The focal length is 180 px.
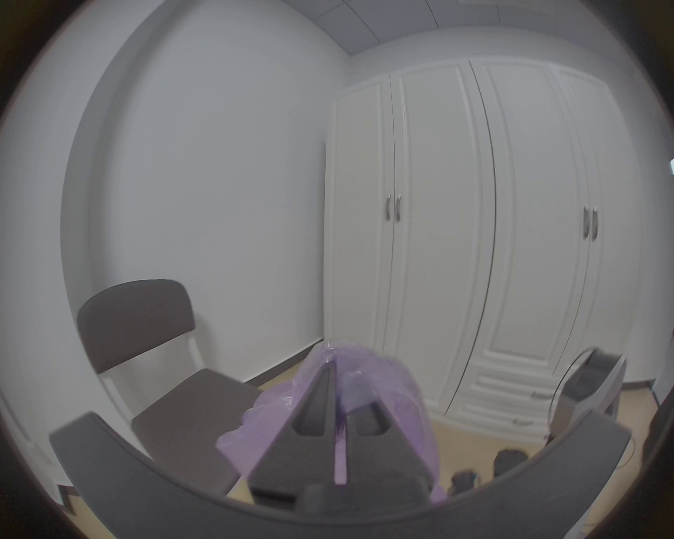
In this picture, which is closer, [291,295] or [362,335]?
[362,335]

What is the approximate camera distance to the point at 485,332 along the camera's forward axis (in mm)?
563

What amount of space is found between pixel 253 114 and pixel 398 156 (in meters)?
0.790

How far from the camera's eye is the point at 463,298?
2.009 ft

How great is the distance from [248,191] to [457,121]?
993 millimetres

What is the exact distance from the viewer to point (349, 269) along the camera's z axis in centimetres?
92.8

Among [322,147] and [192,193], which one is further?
[322,147]

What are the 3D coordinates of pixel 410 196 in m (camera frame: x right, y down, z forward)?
(0.307, -0.306, 0.687)

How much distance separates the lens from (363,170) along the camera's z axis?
0.796m

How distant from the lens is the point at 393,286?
79.3 cm

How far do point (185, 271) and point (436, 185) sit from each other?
1.085 meters

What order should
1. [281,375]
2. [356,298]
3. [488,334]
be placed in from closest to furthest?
[488,334]
[356,298]
[281,375]

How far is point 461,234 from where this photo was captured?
0.590 m

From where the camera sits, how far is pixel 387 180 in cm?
73.5

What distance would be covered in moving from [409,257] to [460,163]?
42.8 cm

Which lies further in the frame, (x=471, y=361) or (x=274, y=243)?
(x=274, y=243)

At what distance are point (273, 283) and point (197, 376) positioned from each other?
0.624 meters

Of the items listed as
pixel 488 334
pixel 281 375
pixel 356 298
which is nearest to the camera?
pixel 488 334

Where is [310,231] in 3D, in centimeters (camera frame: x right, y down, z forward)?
(-17.2, -26.0, 120.2)

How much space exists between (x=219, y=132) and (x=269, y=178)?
0.356 m

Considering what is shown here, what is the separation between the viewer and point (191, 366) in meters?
0.656

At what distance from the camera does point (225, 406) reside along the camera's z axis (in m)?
0.407

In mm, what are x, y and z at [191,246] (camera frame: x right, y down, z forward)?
(-615, -102, 644)
